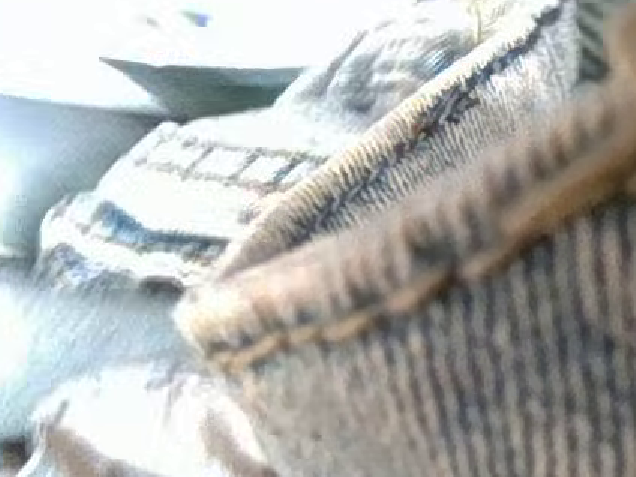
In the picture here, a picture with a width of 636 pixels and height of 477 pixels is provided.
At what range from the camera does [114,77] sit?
451 mm

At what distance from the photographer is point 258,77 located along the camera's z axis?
1.442 ft

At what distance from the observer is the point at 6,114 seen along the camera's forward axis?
19.46 inches

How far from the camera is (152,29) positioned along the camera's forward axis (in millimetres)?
421
